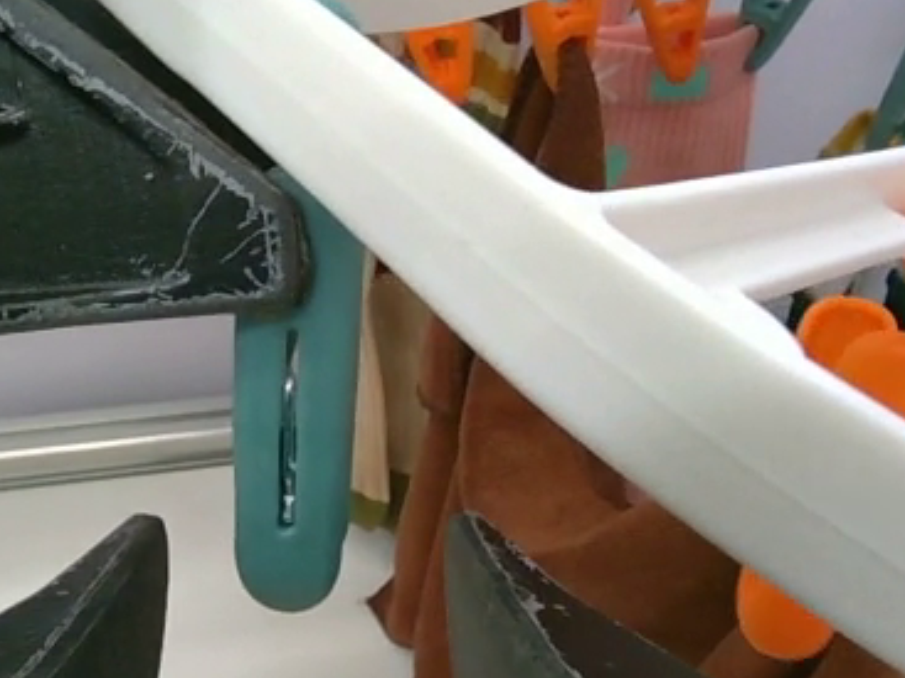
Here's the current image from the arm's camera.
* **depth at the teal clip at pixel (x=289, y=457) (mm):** 118
